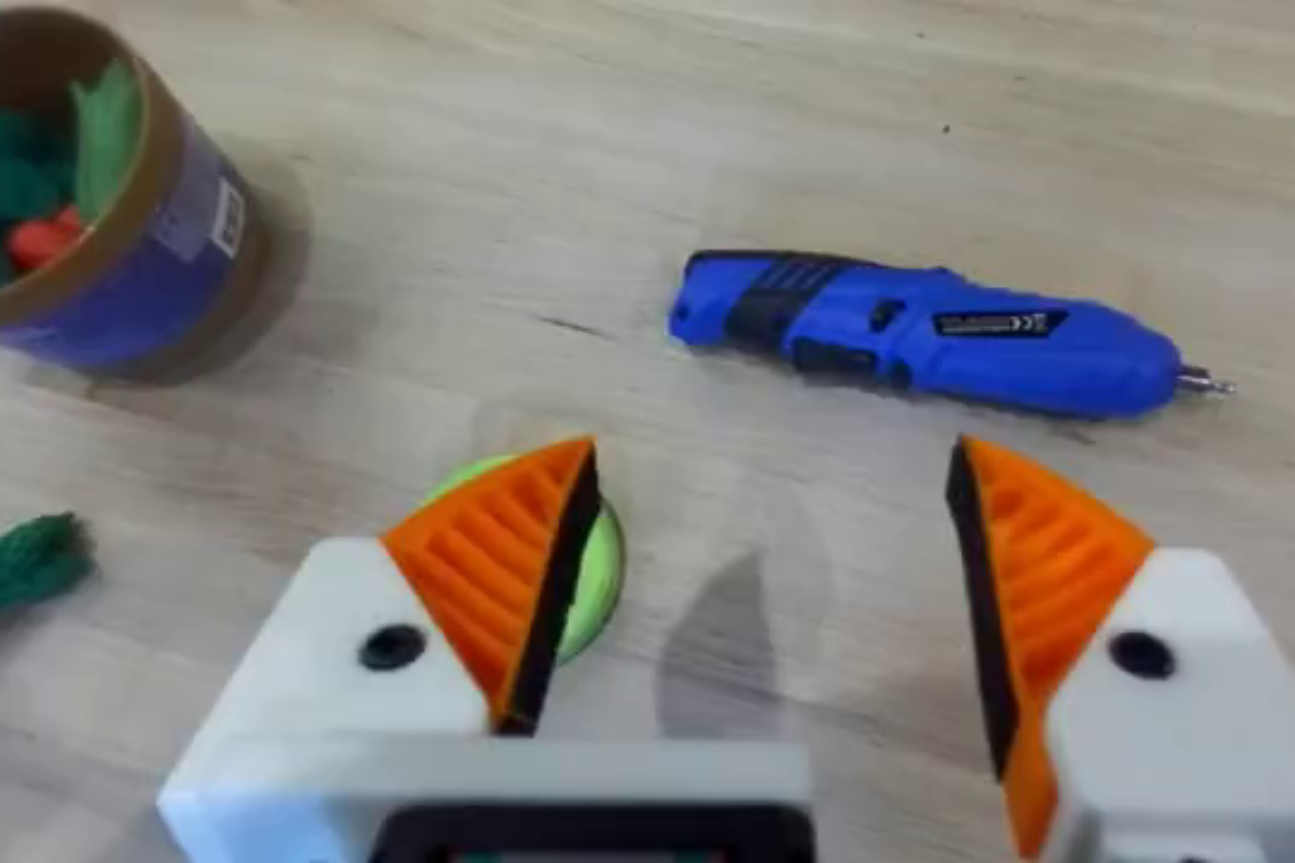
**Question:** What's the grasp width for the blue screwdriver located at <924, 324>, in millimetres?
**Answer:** 50

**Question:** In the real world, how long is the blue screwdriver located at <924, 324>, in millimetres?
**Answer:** 224

